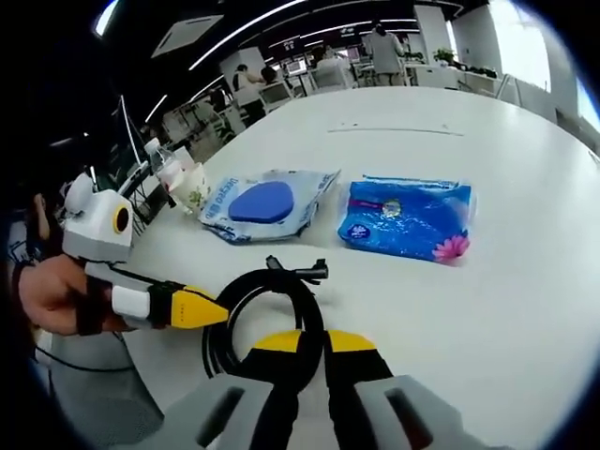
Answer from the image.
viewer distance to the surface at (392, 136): 12.2 in
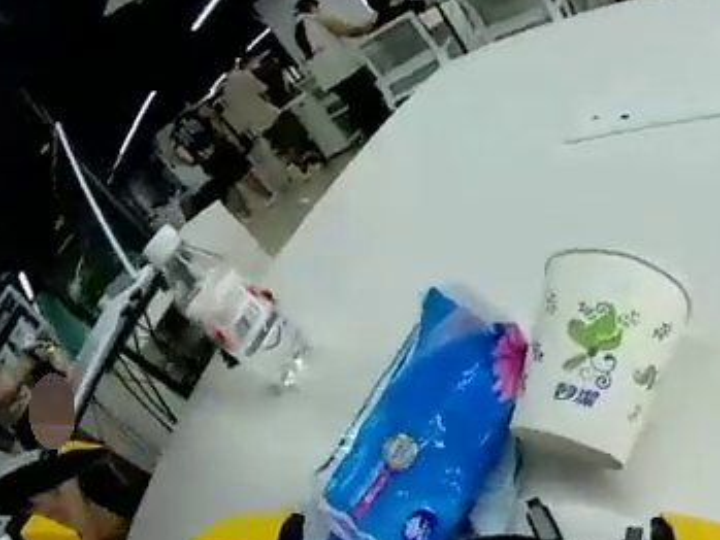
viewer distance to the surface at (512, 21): 88.1 in
